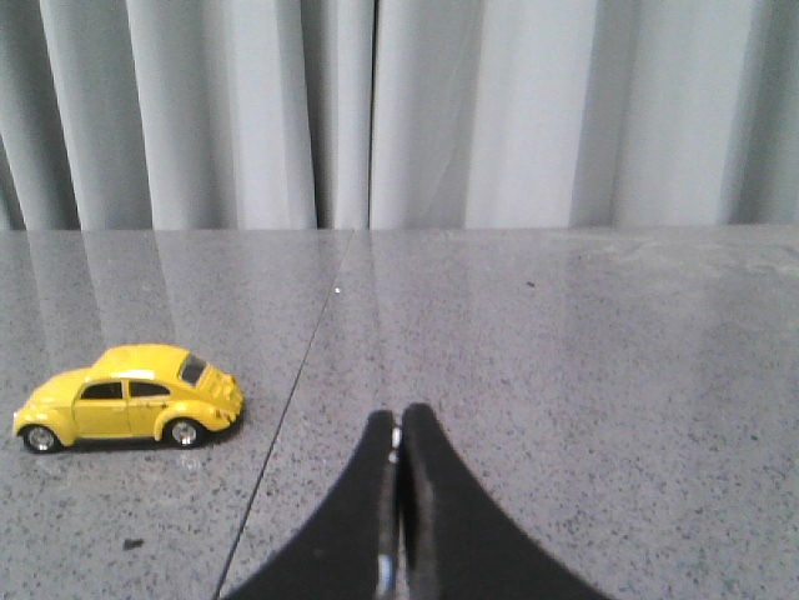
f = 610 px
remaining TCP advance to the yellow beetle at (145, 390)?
16.4 cm

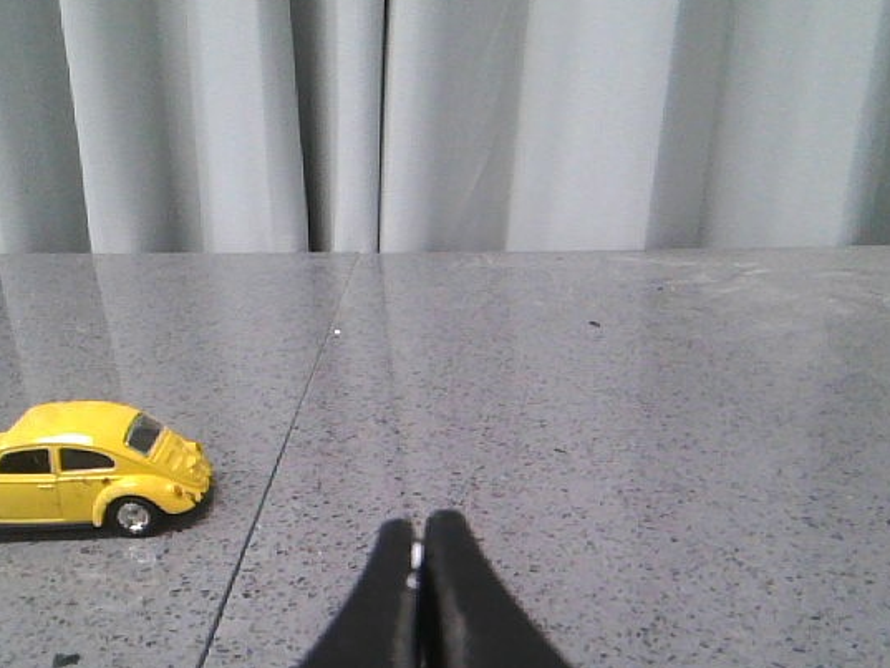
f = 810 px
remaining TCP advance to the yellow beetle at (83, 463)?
16.7 cm

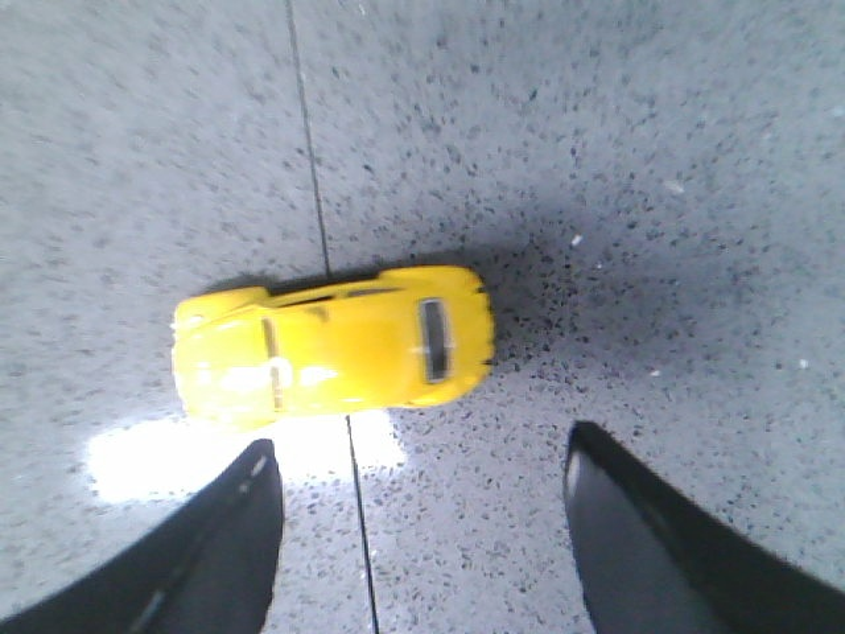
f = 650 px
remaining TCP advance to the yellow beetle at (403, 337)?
8.0 cm

